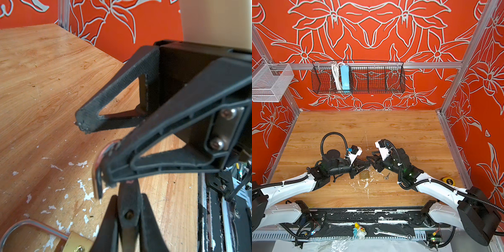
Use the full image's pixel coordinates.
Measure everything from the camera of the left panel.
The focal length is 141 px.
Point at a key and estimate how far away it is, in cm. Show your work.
Pixel: (128, 207)
Edge pixels: (118, 215), (139, 215)
Apparent span = 139 - 118 = 21 px
Real span ≈ 1.1 cm
Distance = focal length · real span / apparent span = 141 · 1.1 / 21 = 7.4 cm
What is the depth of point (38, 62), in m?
0.412
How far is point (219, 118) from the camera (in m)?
0.082
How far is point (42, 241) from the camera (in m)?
0.180
